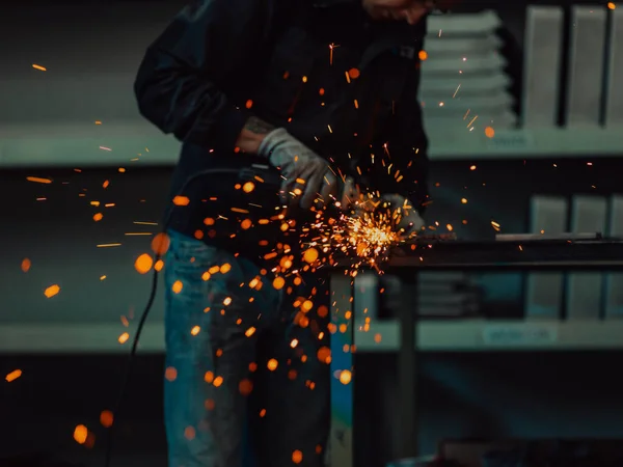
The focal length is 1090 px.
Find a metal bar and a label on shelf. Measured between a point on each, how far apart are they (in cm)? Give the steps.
Metal bar: at (407, 367), depth ≈ 248.6 cm
Label on shelf: at (519, 335), depth ≈ 255.0 cm
Difference across the image ≈ 27.7 cm
Depth difference = 255.0 − 248.6 = 6.4 cm
Distance = √(difference across the image² + depth difference²) = √(27.7² + 6.4²) = 28.4 cm
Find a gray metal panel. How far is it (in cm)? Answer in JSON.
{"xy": [546, 281], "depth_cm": 262.2}
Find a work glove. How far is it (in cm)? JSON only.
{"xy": [298, 169], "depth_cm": 219.0}
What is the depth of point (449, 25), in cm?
262.0
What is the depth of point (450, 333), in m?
2.607
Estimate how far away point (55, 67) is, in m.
2.958
